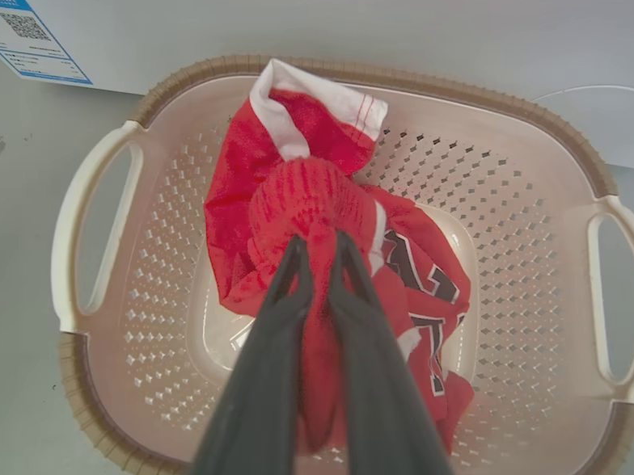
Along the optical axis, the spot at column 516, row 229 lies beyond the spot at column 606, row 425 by 0.104 m.
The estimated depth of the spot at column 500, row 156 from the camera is 0.278 m.
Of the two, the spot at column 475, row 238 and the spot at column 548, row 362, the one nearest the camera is the spot at column 548, row 362.
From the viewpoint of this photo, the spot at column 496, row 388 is 0.300 m away.
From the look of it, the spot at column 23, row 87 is 0.389 m from the camera.
